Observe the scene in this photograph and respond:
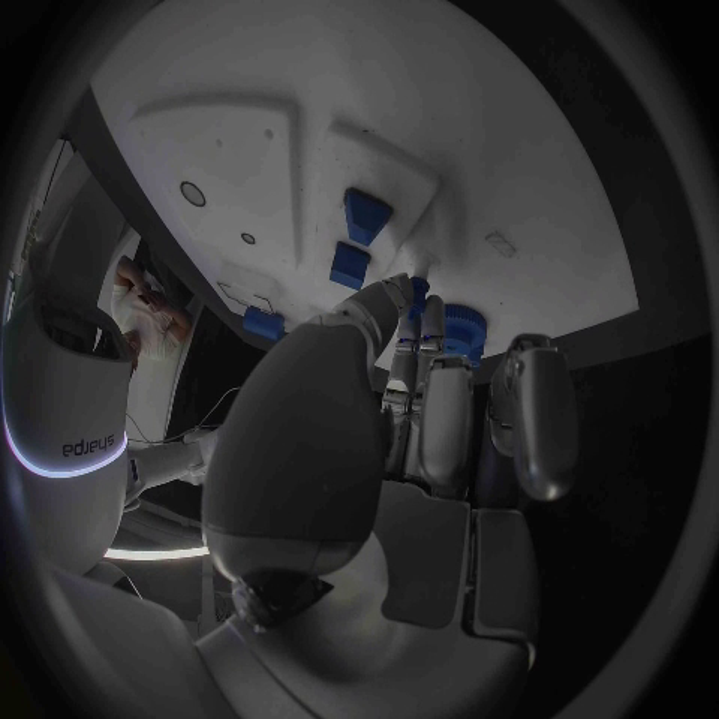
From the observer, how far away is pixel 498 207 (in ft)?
0.26

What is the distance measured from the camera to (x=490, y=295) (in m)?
0.14

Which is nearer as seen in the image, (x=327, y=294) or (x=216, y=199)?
(x=216, y=199)

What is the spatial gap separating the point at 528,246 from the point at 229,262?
0.845 feet

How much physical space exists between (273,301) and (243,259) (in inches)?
2.34

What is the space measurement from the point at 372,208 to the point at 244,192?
0.267 ft

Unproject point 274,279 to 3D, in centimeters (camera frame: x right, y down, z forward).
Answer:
(-9.1, -6.8, 19.6)

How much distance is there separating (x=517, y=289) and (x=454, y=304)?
54 mm

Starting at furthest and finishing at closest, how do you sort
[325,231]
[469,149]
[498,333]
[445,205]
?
1. [498,333]
2. [325,231]
3. [445,205]
4. [469,149]

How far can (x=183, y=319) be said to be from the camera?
35.84 inches

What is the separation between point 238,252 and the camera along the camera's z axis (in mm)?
160

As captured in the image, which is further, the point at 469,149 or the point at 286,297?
the point at 286,297

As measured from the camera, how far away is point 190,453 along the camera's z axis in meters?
0.46

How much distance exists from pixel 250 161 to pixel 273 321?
220 mm

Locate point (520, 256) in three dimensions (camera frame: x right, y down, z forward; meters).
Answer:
(0.096, -0.050, 0.097)

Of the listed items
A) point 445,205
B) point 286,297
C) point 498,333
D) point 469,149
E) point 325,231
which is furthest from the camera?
point 286,297

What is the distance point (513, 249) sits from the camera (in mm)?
95

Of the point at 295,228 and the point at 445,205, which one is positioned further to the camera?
the point at 295,228

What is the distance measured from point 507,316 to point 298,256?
0.592 feet

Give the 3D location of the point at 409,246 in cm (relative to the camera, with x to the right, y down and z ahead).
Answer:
(3.0, -5.9, 12.3)

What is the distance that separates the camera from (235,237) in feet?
0.46

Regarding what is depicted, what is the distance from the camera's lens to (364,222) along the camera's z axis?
0.284 feet

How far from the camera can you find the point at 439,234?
0.11 metres
